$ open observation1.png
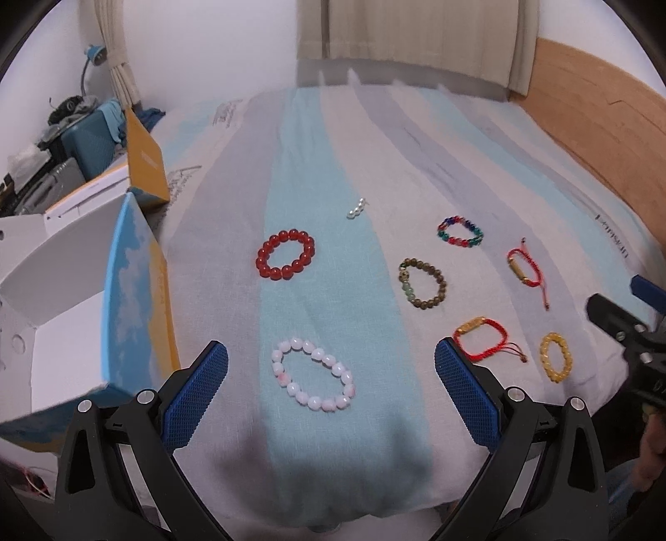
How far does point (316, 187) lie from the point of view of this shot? It's 41 cm away.
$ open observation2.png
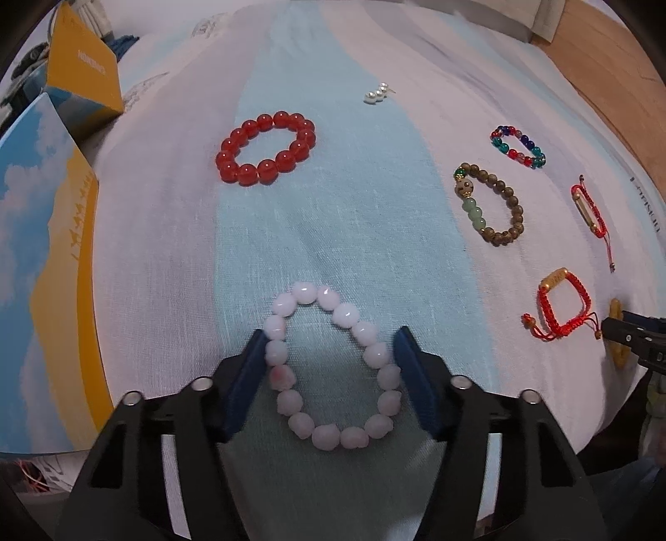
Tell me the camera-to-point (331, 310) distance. Maybe 12 cm.
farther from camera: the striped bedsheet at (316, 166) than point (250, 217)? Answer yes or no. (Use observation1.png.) Yes
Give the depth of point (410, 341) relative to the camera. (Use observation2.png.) It's roughly 10 cm from the lens.
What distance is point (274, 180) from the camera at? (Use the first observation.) About 43 cm.
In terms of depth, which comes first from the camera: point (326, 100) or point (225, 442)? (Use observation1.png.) Point (225, 442) is nearer.
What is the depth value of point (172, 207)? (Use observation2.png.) 14 cm, roughly.
